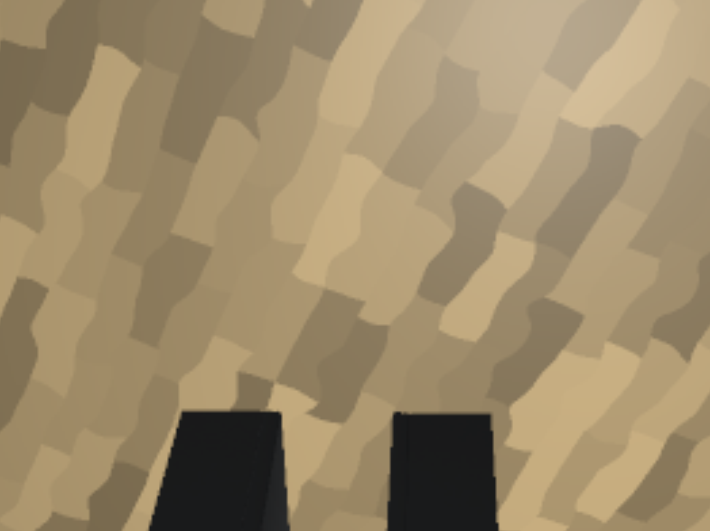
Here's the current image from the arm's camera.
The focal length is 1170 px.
By my estimate, the point at column 548, row 380 is 55cm from the camera.
Comparing how far the point at column 39, row 445 and the point at column 451, row 158 are from the camera, the nearer is the point at column 451, row 158.
The point at column 174, row 266 appears at a camera distance of 53cm.
